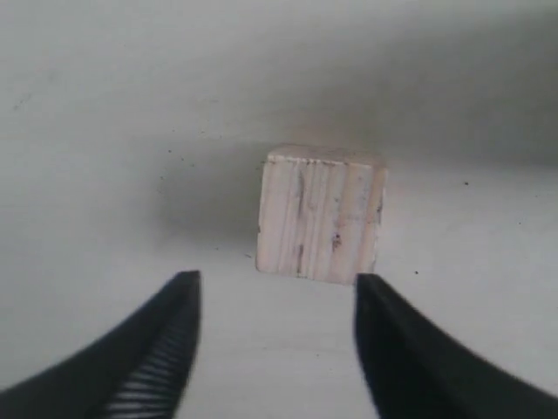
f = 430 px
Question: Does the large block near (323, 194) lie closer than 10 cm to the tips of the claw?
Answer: yes

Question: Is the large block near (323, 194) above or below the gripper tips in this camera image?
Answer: above

